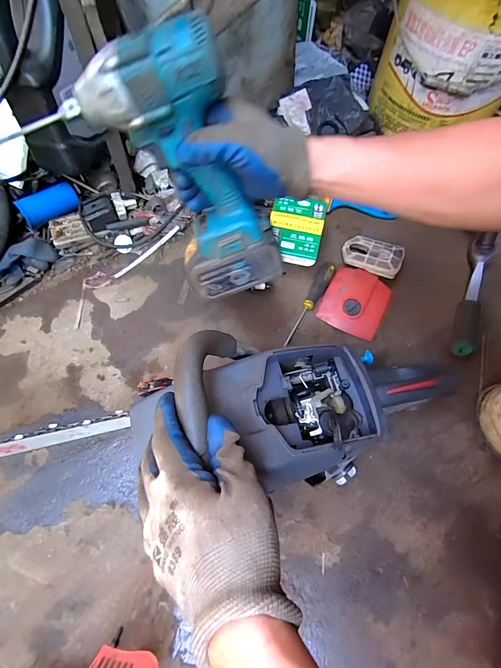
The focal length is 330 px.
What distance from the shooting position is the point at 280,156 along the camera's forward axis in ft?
0.997

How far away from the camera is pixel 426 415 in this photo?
0.489 m

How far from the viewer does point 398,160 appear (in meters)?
0.302

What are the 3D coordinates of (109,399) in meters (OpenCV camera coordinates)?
(-0.209, 0.097, 0.480)

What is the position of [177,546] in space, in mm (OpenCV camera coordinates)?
(-42, 122, 186)

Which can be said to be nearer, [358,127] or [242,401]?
[242,401]

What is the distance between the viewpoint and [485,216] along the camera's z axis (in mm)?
304

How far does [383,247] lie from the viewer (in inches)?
23.16

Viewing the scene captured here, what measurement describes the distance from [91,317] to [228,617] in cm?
47.7

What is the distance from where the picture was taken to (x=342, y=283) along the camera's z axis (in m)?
0.570

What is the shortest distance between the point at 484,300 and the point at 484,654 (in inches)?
18.35

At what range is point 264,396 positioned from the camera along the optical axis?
0.323 metres

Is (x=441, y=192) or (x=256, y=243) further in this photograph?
(x=256, y=243)

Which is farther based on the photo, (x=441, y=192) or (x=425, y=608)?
(x=425, y=608)

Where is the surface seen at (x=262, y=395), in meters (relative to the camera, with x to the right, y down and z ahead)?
(0.012, 0.060, 0.323)

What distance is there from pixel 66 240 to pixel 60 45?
0.257 metres

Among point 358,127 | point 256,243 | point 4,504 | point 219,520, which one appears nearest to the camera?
point 219,520

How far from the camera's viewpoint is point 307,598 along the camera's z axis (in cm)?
39.1

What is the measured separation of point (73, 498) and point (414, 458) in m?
0.468

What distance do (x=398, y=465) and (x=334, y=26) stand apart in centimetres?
84.8

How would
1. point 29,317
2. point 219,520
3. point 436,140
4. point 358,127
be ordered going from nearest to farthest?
point 219,520
point 436,140
point 29,317
point 358,127

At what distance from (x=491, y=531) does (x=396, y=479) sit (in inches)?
4.98

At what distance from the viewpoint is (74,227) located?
1.848 ft
